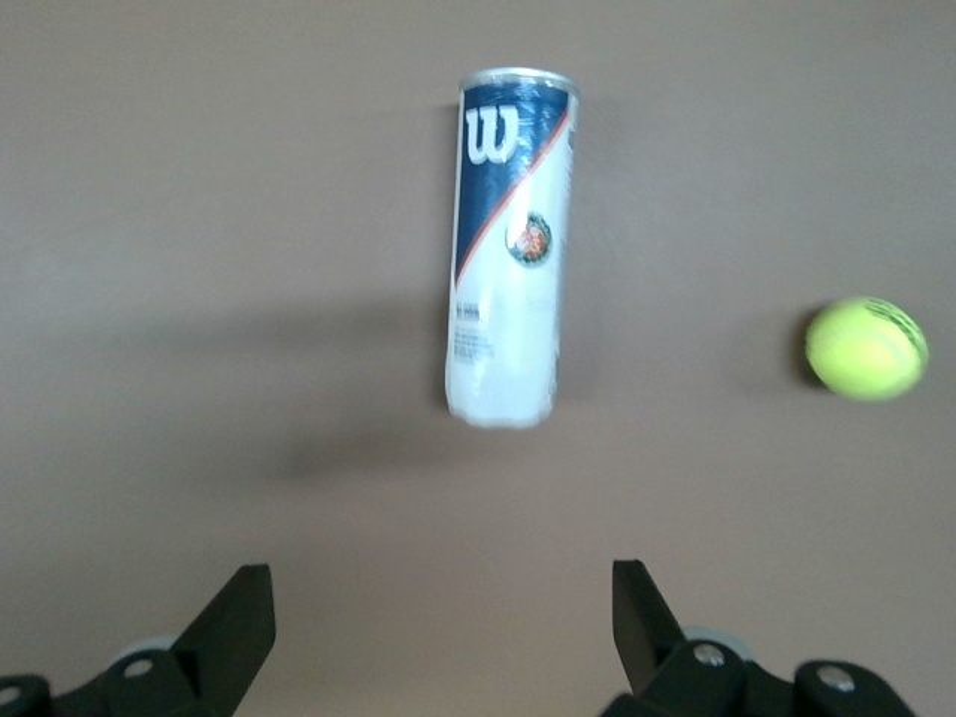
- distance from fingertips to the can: 22.7 cm.
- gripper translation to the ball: 25.5 cm right, 4.4 cm up and 20.0 cm forward.
